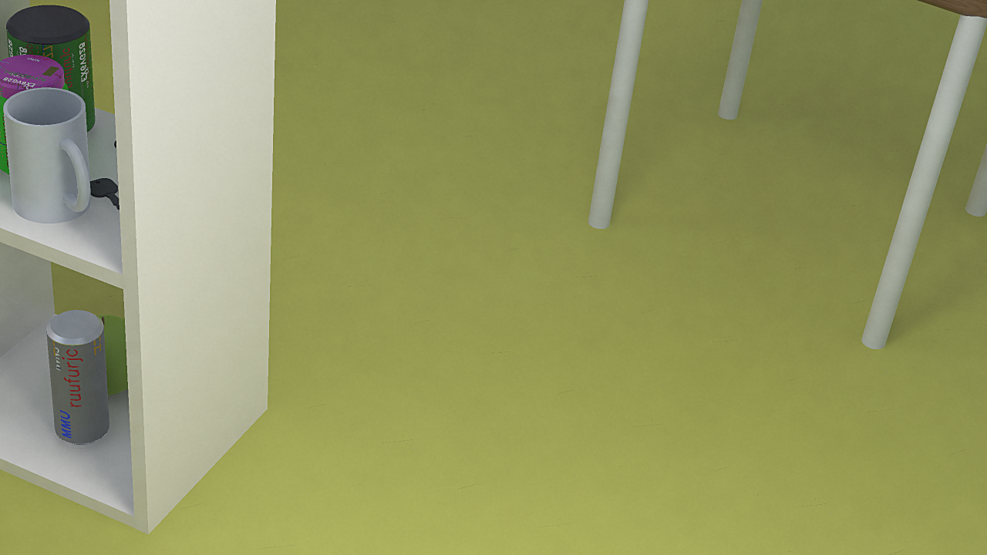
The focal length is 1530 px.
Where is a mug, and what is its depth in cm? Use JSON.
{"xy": [48, 154], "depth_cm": 129.7}
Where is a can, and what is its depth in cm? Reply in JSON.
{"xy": [78, 376], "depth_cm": 146.8}
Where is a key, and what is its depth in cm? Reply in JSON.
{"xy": [105, 190], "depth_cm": 138.3}
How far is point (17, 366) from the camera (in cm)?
161.0
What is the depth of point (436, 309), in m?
1.790
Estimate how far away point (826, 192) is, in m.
2.096
